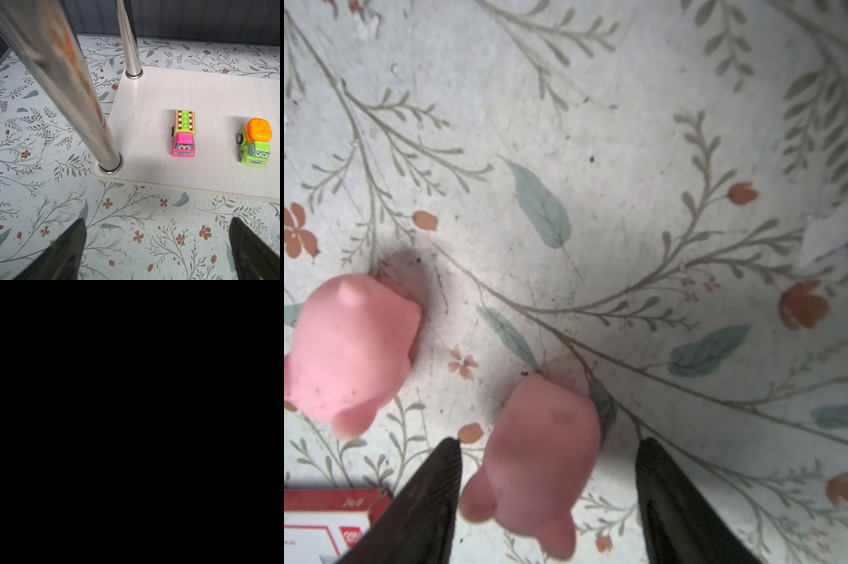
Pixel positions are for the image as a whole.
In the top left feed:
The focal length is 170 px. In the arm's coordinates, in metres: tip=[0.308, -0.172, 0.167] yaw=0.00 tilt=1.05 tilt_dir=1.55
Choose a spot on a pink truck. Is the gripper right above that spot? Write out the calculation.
Pink truck: pixel (183, 136)
Spot straight below the gripper: (152, 240)
Gap right in the image ≈ 0.036 m
Gap up in the image ≈ 0.095 m
Image right, in the arm's axes = (cos(yaw), sin(yaw)) = (cos(0.00), sin(0.00)) = (1.000, 0.000)
Image up, in the arm's axes = (-sin(yaw), cos(yaw)) = (0.000, 1.000)
Move = gap right · image right + gap up · image up = 0.036 · (1.000, 0.000) + 0.095 · (0.000, 1.000) = (0.036, 0.095) m
New position = tip + move = (0.308, -0.172) + (0.036, 0.095) = (0.344, -0.077) m
Distance to move = √(0.036² + 0.095²) = 0.102 m
Lined up (within 0.02 m)? 0.102 ≥ 0.02, so no
